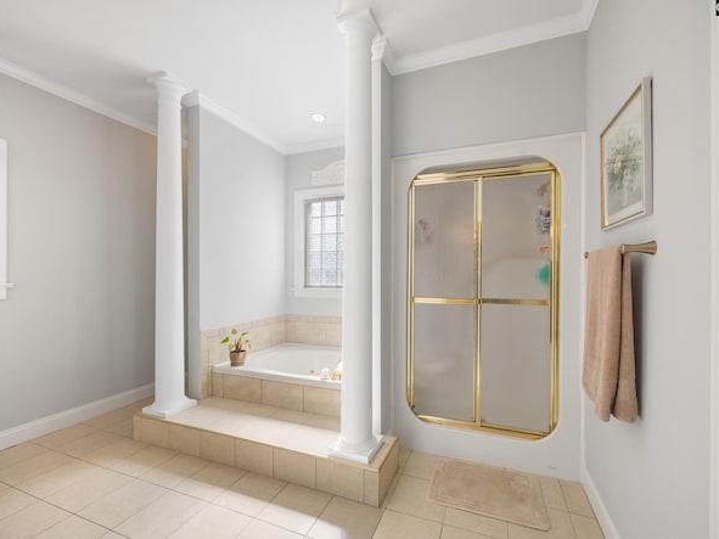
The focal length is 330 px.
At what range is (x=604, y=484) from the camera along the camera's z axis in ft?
5.37

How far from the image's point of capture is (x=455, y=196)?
7.57ft

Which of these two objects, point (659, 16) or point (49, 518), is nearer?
point (659, 16)

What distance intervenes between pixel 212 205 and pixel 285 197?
3.76 feet

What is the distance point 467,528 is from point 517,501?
0.38 m

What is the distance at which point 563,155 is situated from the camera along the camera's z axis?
2015mm

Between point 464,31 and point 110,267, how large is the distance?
11.1ft

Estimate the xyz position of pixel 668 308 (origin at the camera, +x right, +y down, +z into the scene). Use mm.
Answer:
(989, 124, 1061)

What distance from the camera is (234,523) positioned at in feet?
5.39

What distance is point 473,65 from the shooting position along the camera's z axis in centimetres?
215

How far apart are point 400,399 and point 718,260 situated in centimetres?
191

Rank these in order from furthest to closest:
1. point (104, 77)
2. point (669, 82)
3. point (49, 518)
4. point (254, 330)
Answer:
point (254, 330)
point (104, 77)
point (49, 518)
point (669, 82)

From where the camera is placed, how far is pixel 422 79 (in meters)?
2.28

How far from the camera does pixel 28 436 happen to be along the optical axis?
2.39 meters

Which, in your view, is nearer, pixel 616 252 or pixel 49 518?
pixel 616 252

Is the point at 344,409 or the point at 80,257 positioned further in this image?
the point at 80,257

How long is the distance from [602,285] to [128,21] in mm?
2905

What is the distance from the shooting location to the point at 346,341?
75.6 inches

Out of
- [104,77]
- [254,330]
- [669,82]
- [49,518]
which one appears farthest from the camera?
[254,330]

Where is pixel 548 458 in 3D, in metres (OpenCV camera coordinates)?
(1.16, 1.17, 2.04)

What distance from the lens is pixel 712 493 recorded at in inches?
32.1

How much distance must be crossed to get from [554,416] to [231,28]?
3129mm

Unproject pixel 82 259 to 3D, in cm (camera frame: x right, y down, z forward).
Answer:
(-235, -8, 275)
